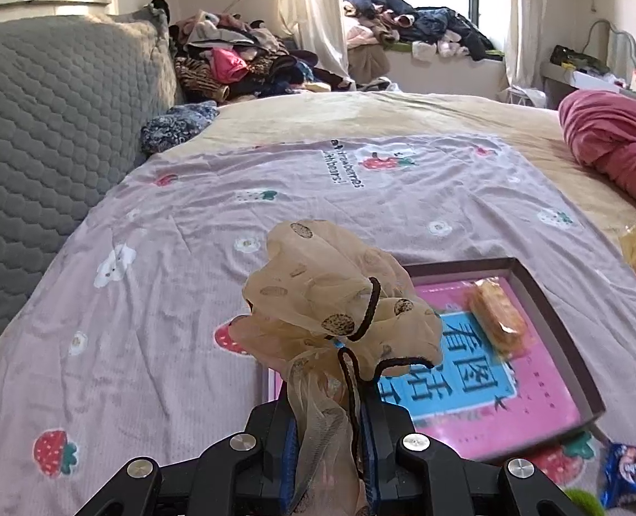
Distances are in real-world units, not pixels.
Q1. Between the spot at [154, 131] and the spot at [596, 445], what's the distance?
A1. roughly 1272mm

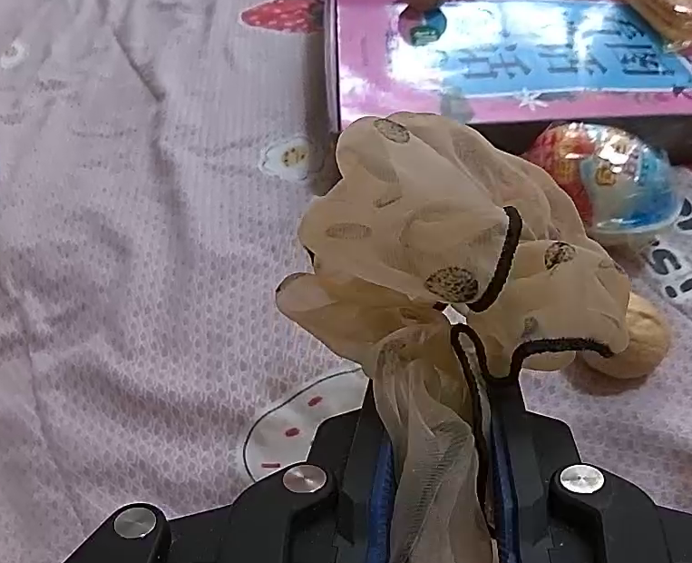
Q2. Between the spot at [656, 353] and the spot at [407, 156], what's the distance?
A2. roughly 124mm

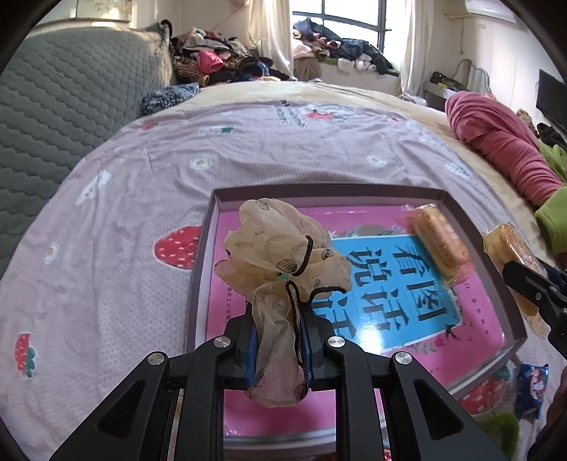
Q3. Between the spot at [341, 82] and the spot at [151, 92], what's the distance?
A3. roughly 2122mm

